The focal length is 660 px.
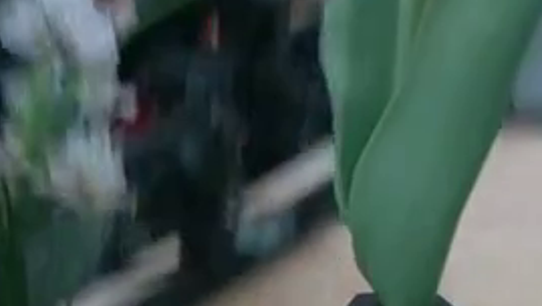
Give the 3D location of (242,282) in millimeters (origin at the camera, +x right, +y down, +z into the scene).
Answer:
(-24, 117, 585)

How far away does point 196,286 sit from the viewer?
1.968 feet

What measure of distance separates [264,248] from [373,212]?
53.2 cm

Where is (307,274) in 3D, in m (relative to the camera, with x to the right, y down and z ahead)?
(0.032, 0.105, 0.553)

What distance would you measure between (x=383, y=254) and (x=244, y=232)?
0.544 metres

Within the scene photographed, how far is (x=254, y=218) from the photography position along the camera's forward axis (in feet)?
2.127

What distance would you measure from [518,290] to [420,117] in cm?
37.6

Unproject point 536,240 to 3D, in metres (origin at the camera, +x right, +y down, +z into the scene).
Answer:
(0.201, 0.066, 0.468)

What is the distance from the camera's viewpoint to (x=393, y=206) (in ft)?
0.313

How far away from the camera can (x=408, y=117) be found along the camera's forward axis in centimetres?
9.4

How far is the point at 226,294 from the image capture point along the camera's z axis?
1.894 ft

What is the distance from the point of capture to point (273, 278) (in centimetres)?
57.2

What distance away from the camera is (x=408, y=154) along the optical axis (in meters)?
0.094

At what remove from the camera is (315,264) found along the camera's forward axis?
0.565m

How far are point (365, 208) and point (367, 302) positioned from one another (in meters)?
0.014

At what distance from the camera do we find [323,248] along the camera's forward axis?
0.585m
